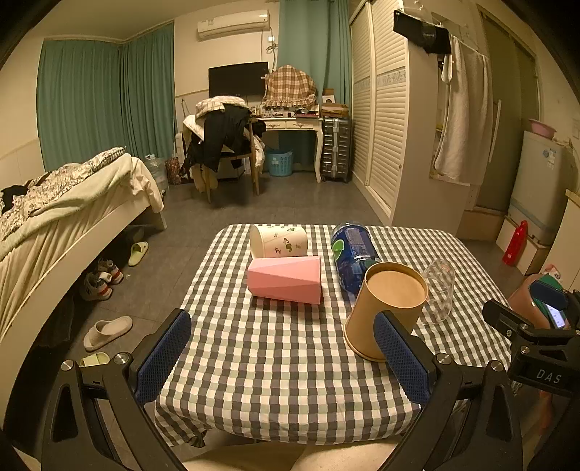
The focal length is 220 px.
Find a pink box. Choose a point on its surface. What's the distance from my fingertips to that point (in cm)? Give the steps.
Where the fingertips would meet: at (281, 306), depth: about 13.1 cm
Pink box: at (289, 278), depth: about 27.1 cm
Ahead = object depth - fingertip depth = 27.1 - 13.1 = 14.0 cm
Right of the fingertips: about 0.9 cm
Down from the fingertips: about 0.2 cm
Distance = sqrt(ahead^2 + right^2 + down^2) = sqrt(14.0^2 + 0.9^2 + 0.2^2) = 14.0 cm
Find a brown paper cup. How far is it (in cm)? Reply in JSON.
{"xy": [393, 287], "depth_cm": 21.0}
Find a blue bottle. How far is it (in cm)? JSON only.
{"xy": [353, 249], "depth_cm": 29.7}
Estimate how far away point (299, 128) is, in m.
2.016
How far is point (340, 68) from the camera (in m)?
1.896
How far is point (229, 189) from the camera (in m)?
2.183
